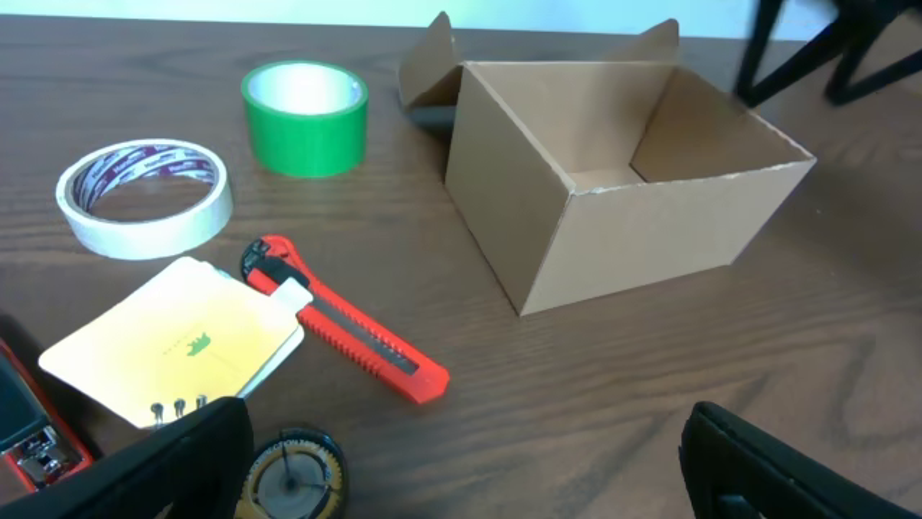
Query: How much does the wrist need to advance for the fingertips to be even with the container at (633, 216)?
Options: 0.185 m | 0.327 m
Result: 0.185 m
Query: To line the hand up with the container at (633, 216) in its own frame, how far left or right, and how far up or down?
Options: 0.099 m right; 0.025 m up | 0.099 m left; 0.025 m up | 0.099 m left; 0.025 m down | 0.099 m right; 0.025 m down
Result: 0.099 m right; 0.025 m down
